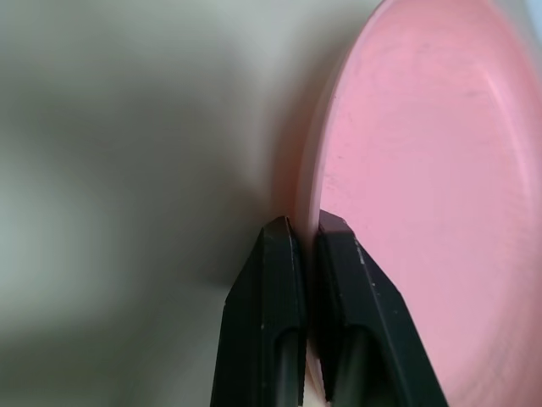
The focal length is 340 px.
the spot at column 120, row 204 vs the spot at column 464, row 95 farther - the spot at column 464, row 95
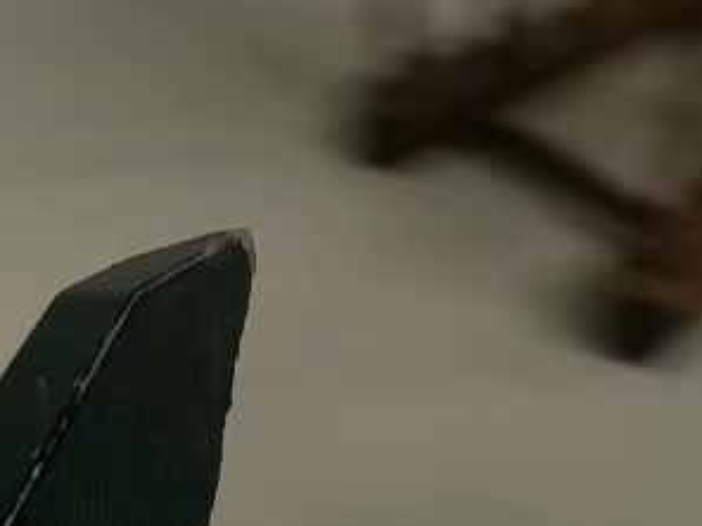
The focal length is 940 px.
the spot at column 658, row 3 vs the spot at column 511, row 159 farther - the spot at column 658, row 3
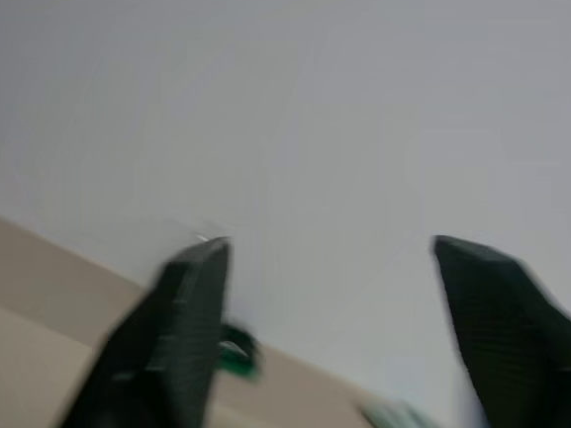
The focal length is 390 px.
the spot at column 504, row 154 vs the spot at column 239, row 354 farther - the spot at column 504, row 154
